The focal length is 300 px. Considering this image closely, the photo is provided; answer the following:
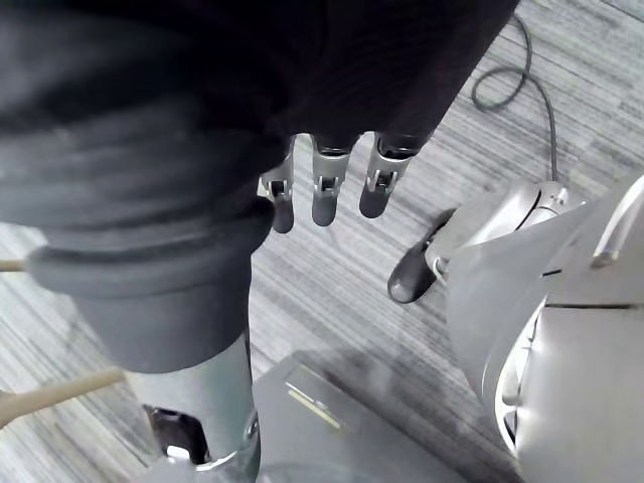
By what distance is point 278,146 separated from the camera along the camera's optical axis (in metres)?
0.060

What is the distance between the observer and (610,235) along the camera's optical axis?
0.364ft

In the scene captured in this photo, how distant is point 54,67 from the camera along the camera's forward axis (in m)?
0.034

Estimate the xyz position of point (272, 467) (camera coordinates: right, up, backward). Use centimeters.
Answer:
(-4.2, -21.4, -30.4)

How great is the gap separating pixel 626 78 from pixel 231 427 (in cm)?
75.9

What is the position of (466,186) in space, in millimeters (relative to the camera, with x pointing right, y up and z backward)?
(272, 120, -548)

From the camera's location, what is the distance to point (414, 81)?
7.4cm

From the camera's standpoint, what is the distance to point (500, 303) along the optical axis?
0.174 m

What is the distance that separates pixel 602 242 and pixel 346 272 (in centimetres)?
49.2

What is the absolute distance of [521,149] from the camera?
527 mm

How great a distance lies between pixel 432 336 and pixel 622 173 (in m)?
0.406

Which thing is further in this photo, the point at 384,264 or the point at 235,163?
the point at 384,264

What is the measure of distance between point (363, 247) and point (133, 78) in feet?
1.873

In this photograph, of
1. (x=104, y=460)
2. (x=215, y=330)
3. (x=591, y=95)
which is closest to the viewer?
(x=215, y=330)

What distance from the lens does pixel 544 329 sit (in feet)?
0.422

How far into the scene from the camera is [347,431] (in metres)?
0.435

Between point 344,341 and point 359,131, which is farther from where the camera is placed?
point 344,341

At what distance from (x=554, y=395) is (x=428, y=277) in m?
0.426

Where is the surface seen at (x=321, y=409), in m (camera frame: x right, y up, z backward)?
(0.010, -0.231, -0.452)

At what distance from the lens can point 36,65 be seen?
0.034 meters

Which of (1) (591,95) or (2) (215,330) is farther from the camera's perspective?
(1) (591,95)

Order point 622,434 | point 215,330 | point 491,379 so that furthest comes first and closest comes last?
point 491,379 > point 622,434 > point 215,330

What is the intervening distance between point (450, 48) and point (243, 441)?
0.107 meters
